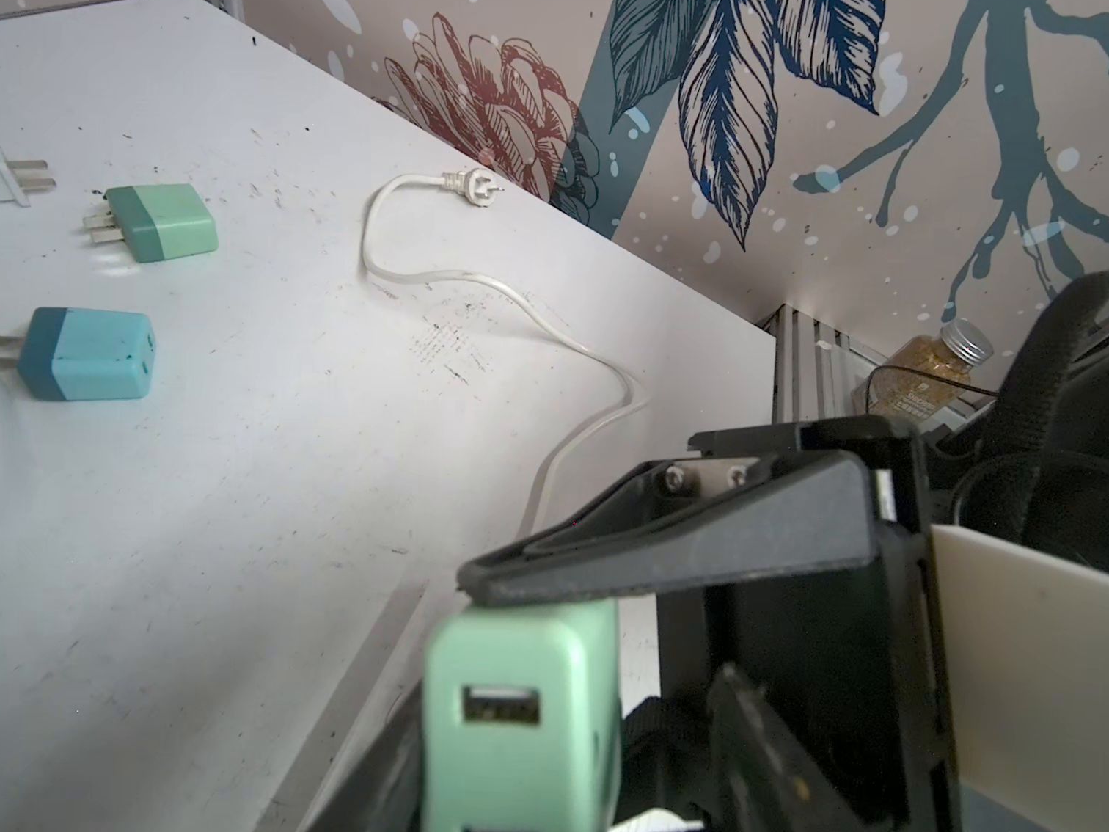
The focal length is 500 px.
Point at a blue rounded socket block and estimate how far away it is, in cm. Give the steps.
Location: (91, 351)
Opposite edges: (83, 399), (89, 310)
Apparent span = sqrt((89 - 83)^2 + (399 - 310)^2) = 89 px
Real span: about 4.3 cm
Depth = focal length * real span / apparent span = 500 * 4.3 / 89 = 24.2 cm
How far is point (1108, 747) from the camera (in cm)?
8.1
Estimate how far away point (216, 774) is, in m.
0.200
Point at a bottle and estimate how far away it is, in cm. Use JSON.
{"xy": [907, 394], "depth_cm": 45.9}
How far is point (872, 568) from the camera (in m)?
0.103
